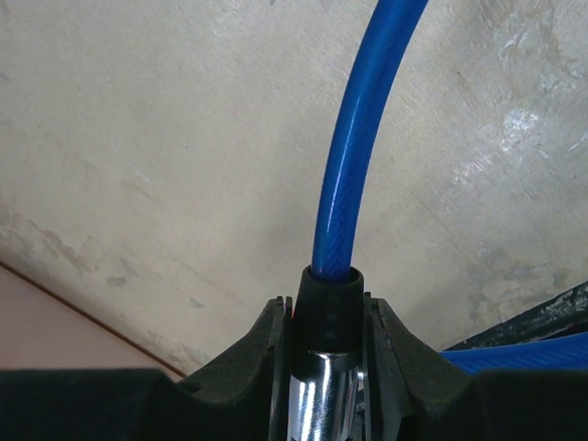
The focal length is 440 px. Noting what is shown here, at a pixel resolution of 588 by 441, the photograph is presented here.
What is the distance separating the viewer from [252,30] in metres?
0.216

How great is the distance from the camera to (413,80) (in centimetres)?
19.9

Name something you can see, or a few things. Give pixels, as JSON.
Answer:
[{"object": "blue cable", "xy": [356, 151]}]

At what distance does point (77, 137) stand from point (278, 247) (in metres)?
0.163

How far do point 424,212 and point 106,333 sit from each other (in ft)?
1.461

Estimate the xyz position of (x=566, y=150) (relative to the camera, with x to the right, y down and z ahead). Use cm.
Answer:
(12.7, -3.3, 19.1)

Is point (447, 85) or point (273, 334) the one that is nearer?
point (273, 334)

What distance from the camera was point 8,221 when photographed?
459mm

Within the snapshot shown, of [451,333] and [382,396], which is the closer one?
[382,396]

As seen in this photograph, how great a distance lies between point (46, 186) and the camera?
0.386 metres

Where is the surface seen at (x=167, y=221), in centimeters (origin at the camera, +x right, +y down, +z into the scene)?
(-9.8, 0.1, 35.4)

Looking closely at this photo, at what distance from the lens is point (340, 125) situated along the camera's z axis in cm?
11.5

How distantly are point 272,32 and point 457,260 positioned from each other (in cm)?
16.8

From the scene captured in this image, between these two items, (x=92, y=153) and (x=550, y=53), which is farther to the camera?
(x=92, y=153)

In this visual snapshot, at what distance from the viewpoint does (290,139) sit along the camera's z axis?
250mm

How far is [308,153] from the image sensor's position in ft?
0.827

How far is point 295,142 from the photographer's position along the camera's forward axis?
25.1 cm

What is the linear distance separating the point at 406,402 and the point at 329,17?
0.584 feet
